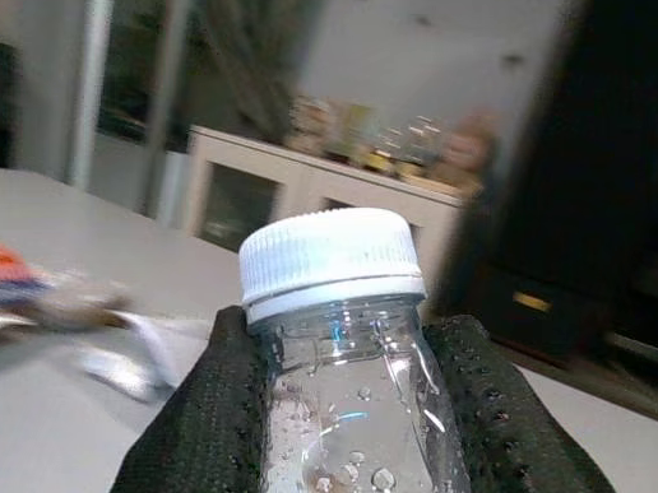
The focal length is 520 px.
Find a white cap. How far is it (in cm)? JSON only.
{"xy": [332, 255], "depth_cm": 8.1}
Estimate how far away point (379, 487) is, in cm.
7.6
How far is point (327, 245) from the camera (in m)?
0.081
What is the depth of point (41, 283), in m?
0.399
